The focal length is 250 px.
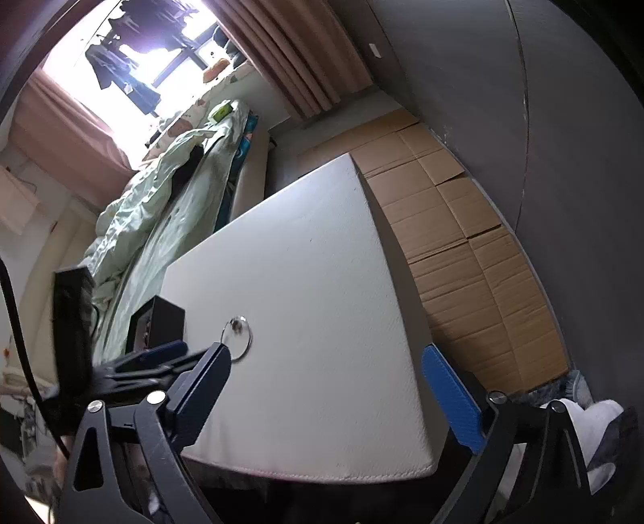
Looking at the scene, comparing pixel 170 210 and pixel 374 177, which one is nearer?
pixel 170 210

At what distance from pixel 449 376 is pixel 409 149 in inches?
40.88

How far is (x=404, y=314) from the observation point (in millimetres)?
184

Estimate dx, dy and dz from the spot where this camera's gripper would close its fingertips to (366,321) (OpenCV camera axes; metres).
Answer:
(0.031, -0.002, 0.062)

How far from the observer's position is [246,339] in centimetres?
25.3

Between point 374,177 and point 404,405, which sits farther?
point 374,177

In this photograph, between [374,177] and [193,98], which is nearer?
[374,177]

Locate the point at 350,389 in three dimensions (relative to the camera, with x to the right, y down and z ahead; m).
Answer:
(0.019, 0.083, 0.171)

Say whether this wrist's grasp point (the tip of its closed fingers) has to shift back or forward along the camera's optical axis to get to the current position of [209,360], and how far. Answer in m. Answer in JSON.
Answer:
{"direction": "back", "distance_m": 0.039}

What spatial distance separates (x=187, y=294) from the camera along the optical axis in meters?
0.366

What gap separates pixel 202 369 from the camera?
0.276 ft

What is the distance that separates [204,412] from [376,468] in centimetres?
12.4

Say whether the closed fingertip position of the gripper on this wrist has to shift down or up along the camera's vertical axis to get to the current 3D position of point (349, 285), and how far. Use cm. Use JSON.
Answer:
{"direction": "up", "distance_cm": 2.9}

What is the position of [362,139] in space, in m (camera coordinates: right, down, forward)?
(0.187, -0.686, 1.091)

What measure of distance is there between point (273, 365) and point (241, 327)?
7.0 centimetres

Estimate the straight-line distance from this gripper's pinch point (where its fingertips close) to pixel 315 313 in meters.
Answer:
0.093

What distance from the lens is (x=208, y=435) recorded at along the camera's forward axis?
0.702 feet

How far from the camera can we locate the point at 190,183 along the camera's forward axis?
70.4cm

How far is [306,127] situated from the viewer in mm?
1463

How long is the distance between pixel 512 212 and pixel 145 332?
877mm

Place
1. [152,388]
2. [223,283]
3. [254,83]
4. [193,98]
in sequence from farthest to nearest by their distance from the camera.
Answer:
1. [193,98]
2. [254,83]
3. [223,283]
4. [152,388]

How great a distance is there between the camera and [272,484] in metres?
0.527

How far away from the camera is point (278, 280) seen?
0.267m

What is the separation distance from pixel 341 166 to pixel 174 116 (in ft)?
7.071

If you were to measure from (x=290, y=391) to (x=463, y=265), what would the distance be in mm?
577

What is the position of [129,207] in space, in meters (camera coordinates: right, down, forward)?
(-1.062, -0.378, 1.002)

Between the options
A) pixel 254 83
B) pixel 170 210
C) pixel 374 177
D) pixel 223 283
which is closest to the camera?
pixel 223 283
